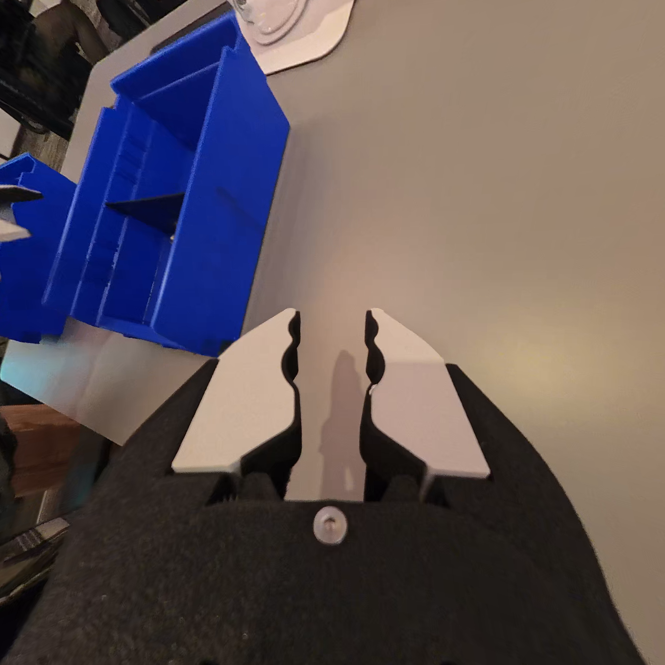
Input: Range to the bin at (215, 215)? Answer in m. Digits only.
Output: 0.249
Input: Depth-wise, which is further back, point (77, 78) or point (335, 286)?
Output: point (77, 78)
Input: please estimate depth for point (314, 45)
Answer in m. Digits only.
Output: 0.331
